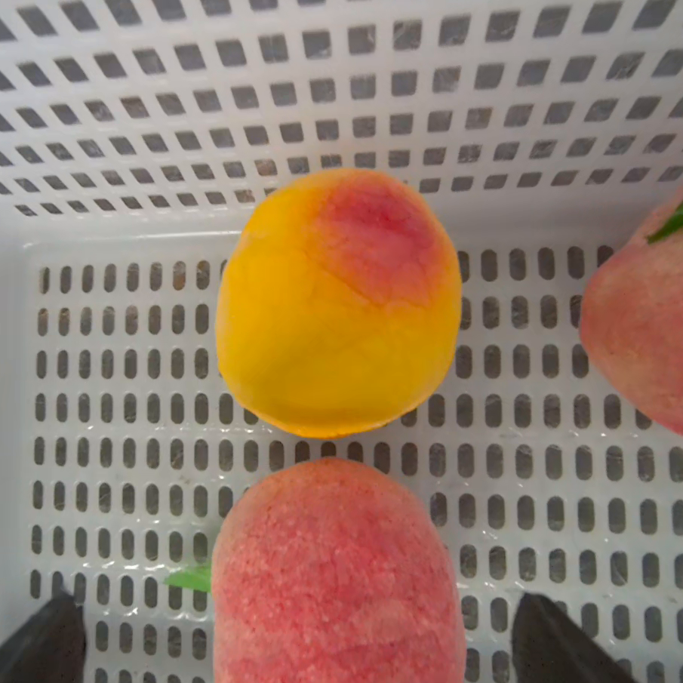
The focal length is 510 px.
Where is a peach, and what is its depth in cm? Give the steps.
Position in the image: (336, 625)
Edge pixels: (214, 629), (461, 622)
Size in pixels = √((461 − 214)² + (629 − 622)²) = 247 px
Physical size ≈ 6.1 cm
Depth = focal length × physical size / size in pixels = 510 × 6.1 / 247 = 12.6 cm
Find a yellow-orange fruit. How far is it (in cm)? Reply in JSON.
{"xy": [336, 303], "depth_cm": 11.5}
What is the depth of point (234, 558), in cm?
13.0
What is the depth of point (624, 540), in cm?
16.5
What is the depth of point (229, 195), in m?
0.17
